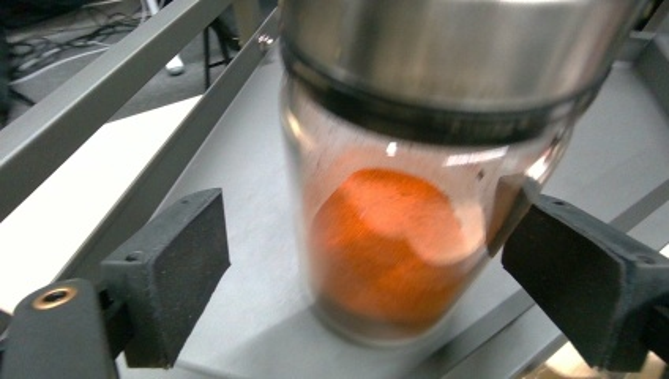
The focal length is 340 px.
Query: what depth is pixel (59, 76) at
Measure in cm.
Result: 151.2 cm
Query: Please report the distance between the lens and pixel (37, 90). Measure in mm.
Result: 1434 mm
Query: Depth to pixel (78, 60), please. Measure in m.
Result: 1.596 m
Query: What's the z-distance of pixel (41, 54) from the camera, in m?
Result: 1.624 m
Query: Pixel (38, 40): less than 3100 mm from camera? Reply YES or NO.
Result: YES
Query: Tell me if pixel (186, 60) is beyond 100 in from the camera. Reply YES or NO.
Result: NO
